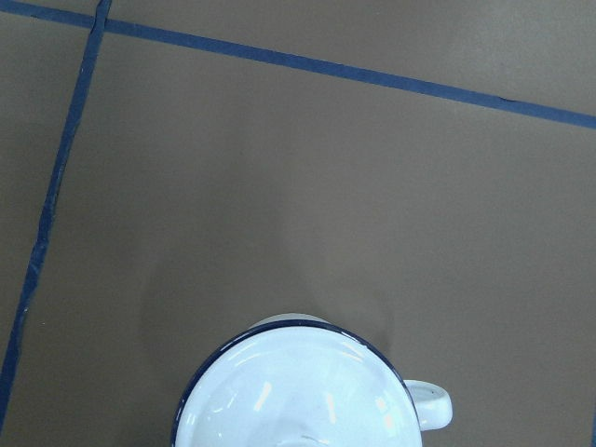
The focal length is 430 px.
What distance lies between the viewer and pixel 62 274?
0.975 feet

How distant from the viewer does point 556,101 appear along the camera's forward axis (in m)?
0.32

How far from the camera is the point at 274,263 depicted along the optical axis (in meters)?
0.30

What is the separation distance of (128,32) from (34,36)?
0.07 metres

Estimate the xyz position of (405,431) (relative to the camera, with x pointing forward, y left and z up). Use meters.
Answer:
(0.190, -0.047, -0.091)

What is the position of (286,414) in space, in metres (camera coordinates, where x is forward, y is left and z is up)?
(0.188, 0.005, -0.082)

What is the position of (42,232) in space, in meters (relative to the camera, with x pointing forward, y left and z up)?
(0.299, 0.177, -0.005)

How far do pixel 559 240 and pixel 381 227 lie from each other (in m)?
0.13

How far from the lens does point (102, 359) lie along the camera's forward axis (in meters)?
0.29

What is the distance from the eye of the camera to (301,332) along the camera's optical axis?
19.2cm

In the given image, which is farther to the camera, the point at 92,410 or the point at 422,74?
the point at 422,74

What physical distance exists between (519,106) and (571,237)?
4.02 inches

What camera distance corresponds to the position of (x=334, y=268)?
0.30m

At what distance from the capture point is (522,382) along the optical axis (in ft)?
0.98

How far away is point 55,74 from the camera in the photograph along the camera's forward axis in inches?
12.22

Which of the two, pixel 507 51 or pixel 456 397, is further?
pixel 507 51

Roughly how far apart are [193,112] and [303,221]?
11.1 cm

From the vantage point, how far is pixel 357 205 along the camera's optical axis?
0.31 meters

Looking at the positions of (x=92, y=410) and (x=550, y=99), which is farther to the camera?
(x=550, y=99)

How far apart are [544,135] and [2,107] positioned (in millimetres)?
392

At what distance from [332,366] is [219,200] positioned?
0.514 ft
